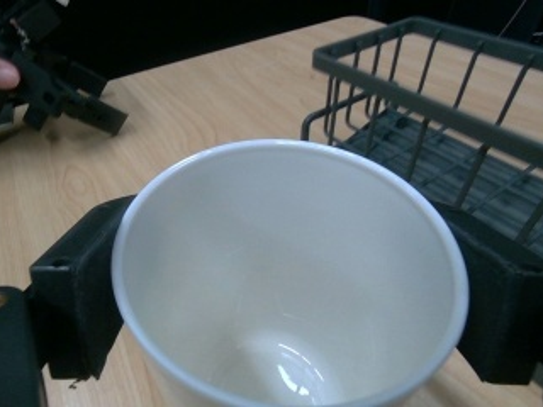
* **distance between the empty cup seen at [292, 272] and the basket seen at [460, 128]:** 9.3 cm
* **lens-to-spot at pixel [358, 167] distance:** 9.8 cm
* **Euclidean the spot at pixel [268, 87]–the spot at pixel [469, 367]:** 31.7 cm
* **the basket seen at [460, 128] camera depth:** 15.8 cm
* **the spot at pixel [268, 87] behind the spot at pixel [170, 209] (depth):** 31.3 cm
* **depth difference (the spot at pixel [515, 180] farther than the spot at pixel [187, 326]):** 12.1 cm
